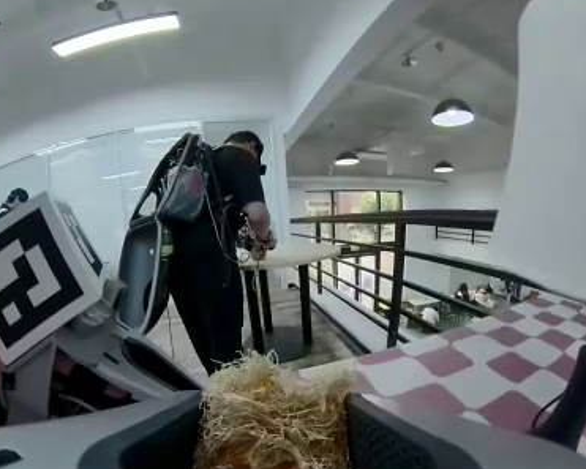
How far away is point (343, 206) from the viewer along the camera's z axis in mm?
7228

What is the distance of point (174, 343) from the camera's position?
1851 mm

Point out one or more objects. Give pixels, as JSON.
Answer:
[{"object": "scrubber", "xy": [270, 439]}]

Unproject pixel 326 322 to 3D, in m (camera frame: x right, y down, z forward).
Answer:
(0.306, 0.789, 2.040)

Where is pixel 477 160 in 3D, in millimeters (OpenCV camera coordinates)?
(5028, -2211, 5750)

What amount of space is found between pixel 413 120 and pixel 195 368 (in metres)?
6.601

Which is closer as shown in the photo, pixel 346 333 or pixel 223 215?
pixel 223 215

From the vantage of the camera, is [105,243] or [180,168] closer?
[180,168]

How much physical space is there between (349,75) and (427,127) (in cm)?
505.2

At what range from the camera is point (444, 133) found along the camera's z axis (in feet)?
19.107

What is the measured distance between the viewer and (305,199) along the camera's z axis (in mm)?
6787

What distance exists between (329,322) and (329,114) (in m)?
4.882

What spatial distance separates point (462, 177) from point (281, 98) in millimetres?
5976

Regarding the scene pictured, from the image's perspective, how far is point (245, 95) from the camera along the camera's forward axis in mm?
3099

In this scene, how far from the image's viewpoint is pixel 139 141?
2.838 meters

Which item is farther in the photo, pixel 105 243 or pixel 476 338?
pixel 105 243

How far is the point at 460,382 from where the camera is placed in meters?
0.247

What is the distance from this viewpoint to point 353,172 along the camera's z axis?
6472 millimetres
